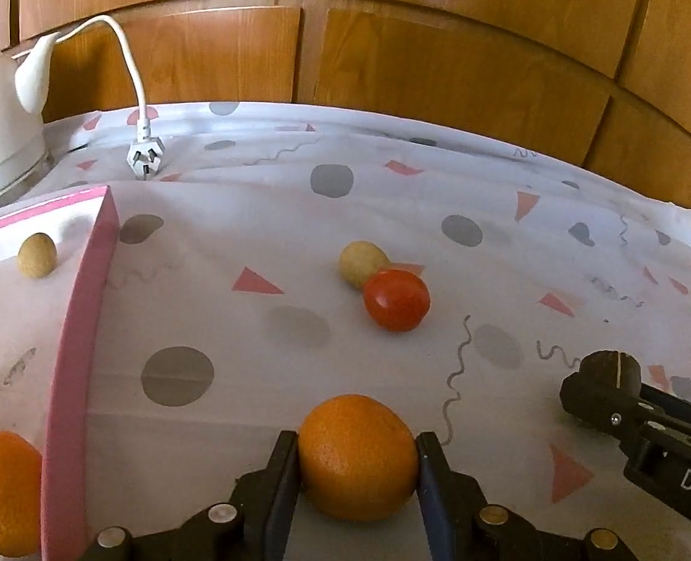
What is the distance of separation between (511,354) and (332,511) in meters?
0.126

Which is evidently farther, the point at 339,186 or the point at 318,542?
the point at 339,186

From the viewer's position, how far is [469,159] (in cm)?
36.4

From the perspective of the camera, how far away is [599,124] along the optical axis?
392 mm

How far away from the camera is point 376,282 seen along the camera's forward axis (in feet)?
0.560

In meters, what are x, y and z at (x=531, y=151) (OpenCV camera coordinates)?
(0.233, -0.175, 0.423)

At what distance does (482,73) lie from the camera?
1.203ft

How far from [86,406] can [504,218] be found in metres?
0.303

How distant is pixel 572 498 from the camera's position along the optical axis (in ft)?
0.375

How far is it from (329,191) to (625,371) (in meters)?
0.216

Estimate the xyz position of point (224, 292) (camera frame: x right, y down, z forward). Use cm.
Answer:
(-5.9, 0.5, 17.7)

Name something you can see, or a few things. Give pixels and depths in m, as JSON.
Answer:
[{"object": "red tomato", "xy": [397, 300], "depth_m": 0.166}, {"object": "small yellow fruit", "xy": [36, 254], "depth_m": 0.156}, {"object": "pink-rimmed tray", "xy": [73, 356], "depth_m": 0.111}]

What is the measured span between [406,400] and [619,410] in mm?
87

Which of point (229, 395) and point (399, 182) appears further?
point (399, 182)

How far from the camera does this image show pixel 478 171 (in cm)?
35.1

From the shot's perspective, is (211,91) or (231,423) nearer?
(231,423)

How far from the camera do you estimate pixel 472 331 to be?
187mm

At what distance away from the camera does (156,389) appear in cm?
12.9
